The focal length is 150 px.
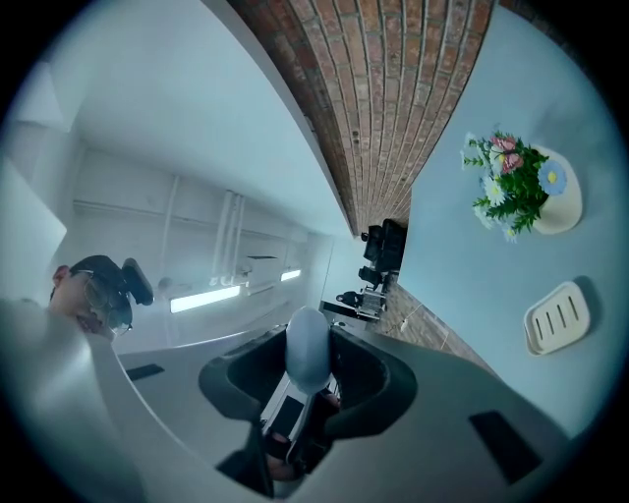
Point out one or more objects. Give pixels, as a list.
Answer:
- flower pot (562,211)
- cream soap dish (557,316)

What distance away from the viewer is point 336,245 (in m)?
5.10

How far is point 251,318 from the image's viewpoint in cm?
359.8

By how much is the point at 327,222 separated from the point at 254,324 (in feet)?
11.08

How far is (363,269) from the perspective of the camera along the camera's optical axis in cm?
452.4

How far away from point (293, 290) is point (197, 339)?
3.78 m

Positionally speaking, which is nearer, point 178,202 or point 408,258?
point 408,258

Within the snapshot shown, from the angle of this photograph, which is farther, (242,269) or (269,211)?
(269,211)

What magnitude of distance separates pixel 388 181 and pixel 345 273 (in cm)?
417.4

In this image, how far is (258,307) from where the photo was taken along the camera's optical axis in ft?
12.77

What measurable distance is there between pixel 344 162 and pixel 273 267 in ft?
8.54

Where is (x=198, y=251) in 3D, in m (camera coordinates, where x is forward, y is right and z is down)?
(1.774, -1.617, -0.031)

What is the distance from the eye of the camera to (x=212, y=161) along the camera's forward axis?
905 millimetres

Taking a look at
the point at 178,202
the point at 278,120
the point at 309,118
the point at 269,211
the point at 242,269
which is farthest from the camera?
the point at 269,211

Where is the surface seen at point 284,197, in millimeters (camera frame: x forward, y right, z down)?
(1693, -342, -664)

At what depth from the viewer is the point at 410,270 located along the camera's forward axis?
0.82 m

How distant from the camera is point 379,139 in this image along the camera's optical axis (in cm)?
65.8

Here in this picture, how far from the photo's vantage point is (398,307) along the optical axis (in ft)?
9.32
